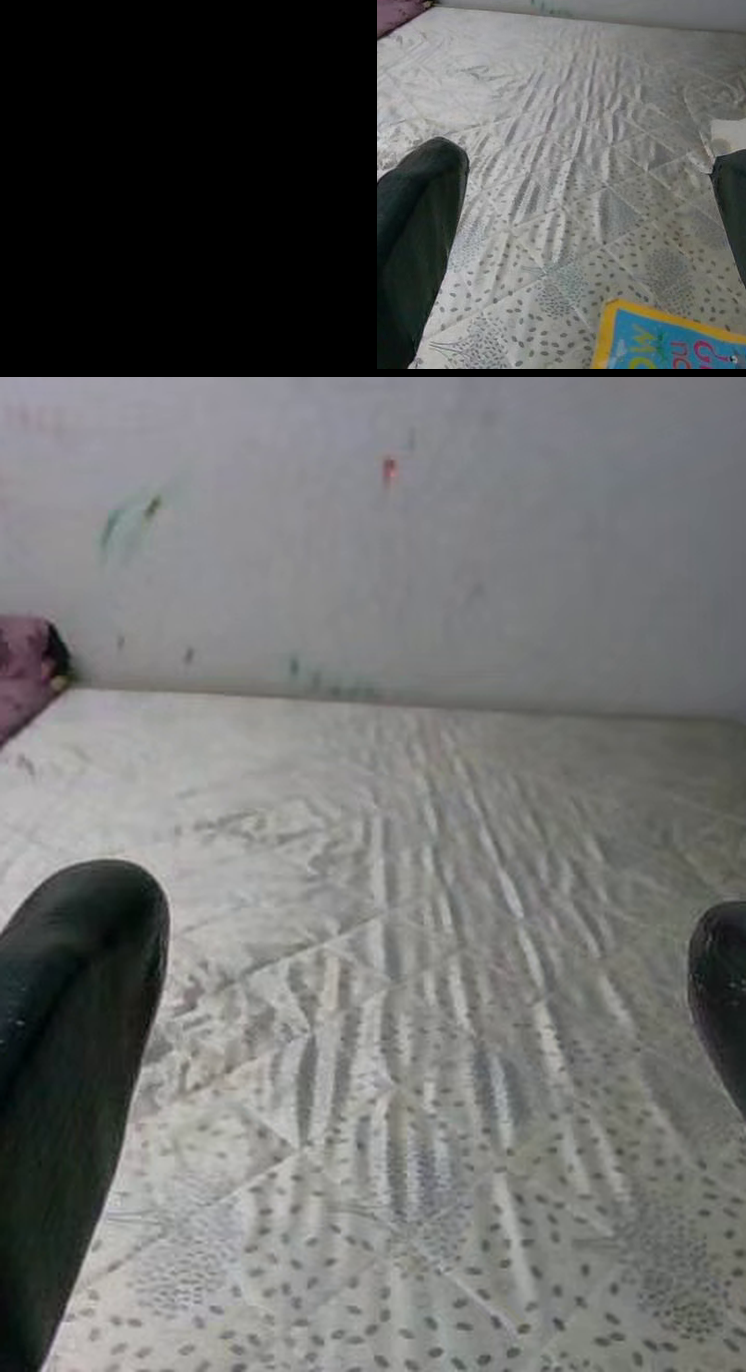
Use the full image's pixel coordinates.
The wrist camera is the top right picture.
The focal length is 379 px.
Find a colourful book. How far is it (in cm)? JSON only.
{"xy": [675, 339], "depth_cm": 46.3}
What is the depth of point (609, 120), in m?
0.868
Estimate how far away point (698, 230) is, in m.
0.612
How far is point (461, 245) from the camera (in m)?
0.567
